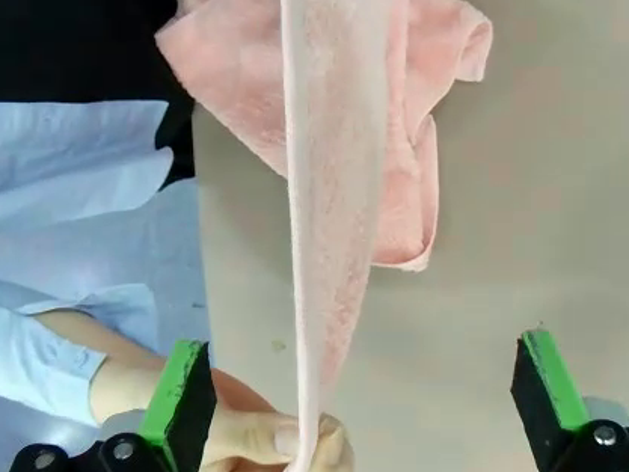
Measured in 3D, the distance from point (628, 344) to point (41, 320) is fifty-six centimetres.
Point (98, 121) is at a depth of fifty-six centimetres.
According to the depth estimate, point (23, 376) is thirty-seven centimetres from the camera.
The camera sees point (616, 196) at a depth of forty-nine centimetres.
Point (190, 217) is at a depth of one hundred seventy-nine centimetres.
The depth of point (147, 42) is fifty-nine centimetres.
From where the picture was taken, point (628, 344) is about fifty-one centimetres away.
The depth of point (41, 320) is thirty-eight centimetres.
